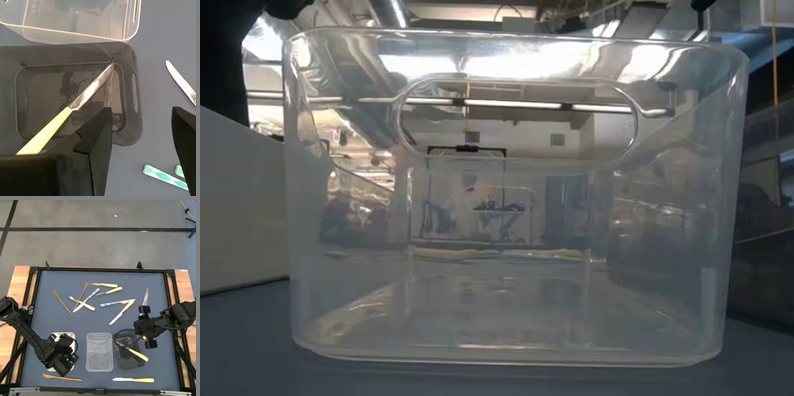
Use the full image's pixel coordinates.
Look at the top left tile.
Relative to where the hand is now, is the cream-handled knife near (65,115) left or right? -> Left.
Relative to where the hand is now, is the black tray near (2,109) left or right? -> Left.
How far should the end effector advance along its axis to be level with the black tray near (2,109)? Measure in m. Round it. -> 0.18 meters.
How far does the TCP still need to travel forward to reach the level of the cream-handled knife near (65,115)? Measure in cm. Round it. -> 15 centimeters.
